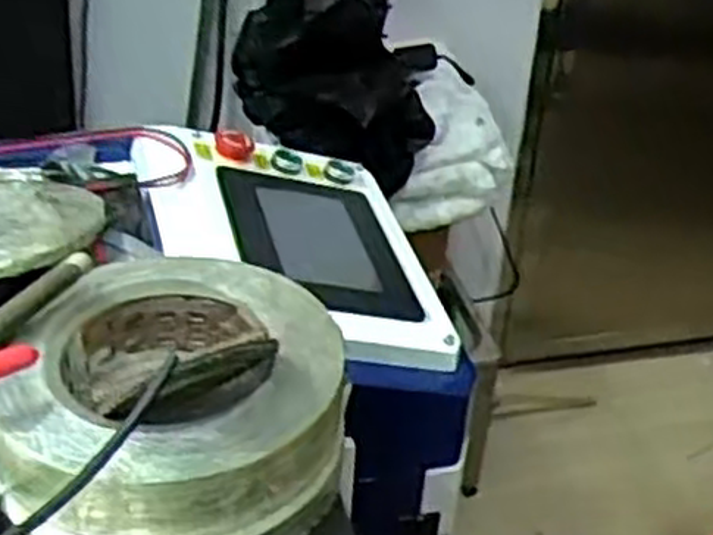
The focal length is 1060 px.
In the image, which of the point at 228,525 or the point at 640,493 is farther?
the point at 640,493

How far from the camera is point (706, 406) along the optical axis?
71.19 inches

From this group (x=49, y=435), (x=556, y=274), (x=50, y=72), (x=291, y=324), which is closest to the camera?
(x=49, y=435)

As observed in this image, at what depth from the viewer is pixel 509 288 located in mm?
1729

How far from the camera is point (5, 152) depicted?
3.267 feet

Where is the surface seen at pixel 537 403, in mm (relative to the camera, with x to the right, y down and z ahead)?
(304, 229, 1768)

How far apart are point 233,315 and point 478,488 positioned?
1.058 metres

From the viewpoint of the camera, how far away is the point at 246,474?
52.0 cm

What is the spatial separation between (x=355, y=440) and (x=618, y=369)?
114.2 cm

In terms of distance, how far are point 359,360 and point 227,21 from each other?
74.2 centimetres

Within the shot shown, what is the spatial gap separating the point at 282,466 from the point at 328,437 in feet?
0.102

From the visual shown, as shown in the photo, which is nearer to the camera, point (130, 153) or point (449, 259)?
point (130, 153)

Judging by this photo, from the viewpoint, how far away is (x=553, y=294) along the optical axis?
178.5 centimetres

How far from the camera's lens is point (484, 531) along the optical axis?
5.050ft

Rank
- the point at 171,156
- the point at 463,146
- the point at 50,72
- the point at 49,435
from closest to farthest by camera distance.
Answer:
the point at 49,435 → the point at 171,156 → the point at 463,146 → the point at 50,72

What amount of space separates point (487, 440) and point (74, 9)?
89.3 cm

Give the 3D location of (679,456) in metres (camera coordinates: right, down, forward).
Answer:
(0.538, 0.314, 1.735)

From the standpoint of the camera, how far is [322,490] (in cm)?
58.2

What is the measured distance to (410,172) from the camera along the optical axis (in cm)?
128.2

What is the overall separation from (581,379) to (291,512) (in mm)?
1348

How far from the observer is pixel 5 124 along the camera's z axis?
1556 mm

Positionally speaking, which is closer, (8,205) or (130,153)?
(8,205)

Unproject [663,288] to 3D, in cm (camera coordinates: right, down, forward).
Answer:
(54.0, 3.7, 184.5)
